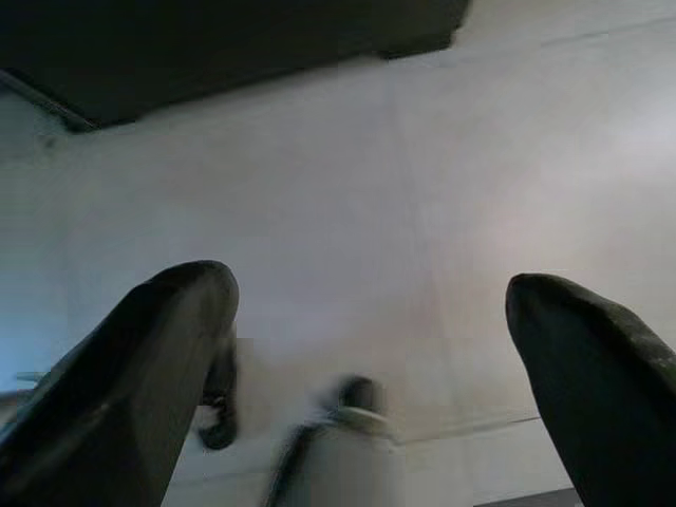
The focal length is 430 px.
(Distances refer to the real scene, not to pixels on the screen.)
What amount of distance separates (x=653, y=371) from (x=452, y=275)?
562 mm

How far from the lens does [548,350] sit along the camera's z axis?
84 millimetres

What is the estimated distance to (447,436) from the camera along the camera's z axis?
57.6cm

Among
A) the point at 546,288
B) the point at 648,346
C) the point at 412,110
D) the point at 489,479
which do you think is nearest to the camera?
the point at 648,346

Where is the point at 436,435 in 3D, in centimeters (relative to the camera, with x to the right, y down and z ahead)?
(13.3, 25.3, 57.7)

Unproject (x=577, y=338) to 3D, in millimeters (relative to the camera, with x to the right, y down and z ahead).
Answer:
(42, 16, 75)

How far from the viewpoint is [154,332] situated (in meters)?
0.067

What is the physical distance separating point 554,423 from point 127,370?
0.078 m

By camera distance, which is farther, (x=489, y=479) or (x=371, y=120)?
(x=371, y=120)

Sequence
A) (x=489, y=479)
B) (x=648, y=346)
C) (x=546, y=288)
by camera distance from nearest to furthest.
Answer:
1. (x=648, y=346)
2. (x=546, y=288)
3. (x=489, y=479)

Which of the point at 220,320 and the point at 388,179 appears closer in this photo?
the point at 220,320

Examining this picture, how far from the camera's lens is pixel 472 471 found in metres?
0.564

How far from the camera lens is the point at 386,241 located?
2.071 feet

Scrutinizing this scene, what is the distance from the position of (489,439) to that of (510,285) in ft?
1.805

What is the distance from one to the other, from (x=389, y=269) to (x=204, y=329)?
1.798 feet

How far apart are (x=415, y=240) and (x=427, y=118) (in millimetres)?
190

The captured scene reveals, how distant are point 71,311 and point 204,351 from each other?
2.335 feet

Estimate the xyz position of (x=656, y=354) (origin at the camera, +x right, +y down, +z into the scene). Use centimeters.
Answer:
(4.9, 1.6, 6.6)

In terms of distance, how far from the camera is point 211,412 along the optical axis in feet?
1.932

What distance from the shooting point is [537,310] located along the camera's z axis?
0.290 feet

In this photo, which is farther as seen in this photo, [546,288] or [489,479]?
[489,479]

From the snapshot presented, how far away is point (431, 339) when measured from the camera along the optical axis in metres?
0.601

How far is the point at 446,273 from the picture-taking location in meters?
0.613
